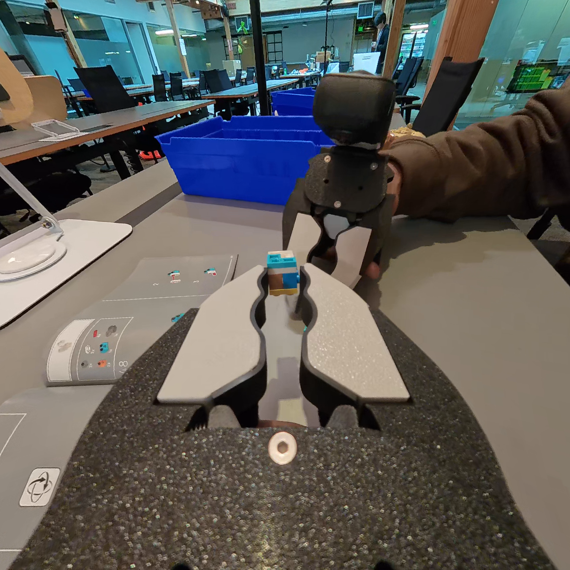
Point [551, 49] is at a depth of 2766 millimetres.
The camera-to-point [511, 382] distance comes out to 179 millimetres.
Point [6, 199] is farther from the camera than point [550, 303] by 1226 millimetres.
